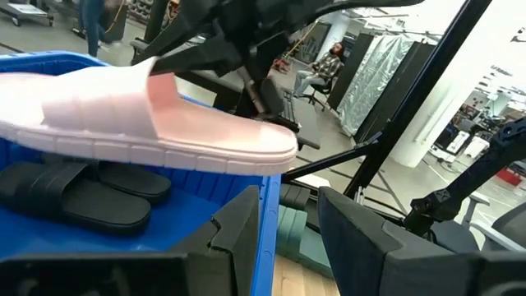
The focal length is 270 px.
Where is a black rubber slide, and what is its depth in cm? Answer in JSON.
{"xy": [48, 191], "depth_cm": 38.6}
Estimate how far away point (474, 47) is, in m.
3.306
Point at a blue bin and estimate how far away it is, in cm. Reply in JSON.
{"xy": [203, 190], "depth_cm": 57.3}
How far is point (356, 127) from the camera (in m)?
3.550
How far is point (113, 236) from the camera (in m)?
0.418
